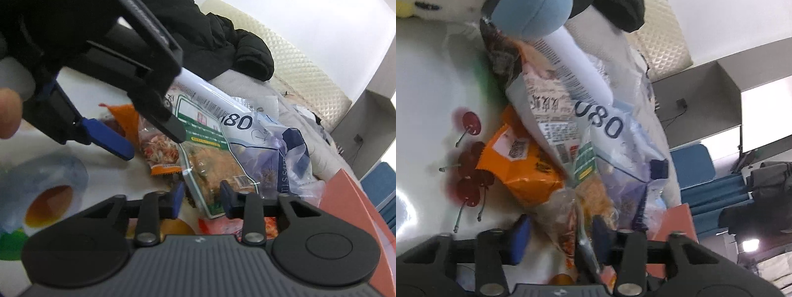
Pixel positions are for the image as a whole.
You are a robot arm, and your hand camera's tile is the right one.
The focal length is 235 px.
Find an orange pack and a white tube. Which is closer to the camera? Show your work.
Orange pack: at (517, 169), depth ≈ 13.5 cm
White tube: at (578, 63), depth ≈ 27.4 cm
Depths: 13.5 < 27.4
Closer to the camera: orange pack
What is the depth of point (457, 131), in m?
0.149
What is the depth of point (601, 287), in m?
0.062
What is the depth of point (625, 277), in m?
0.067
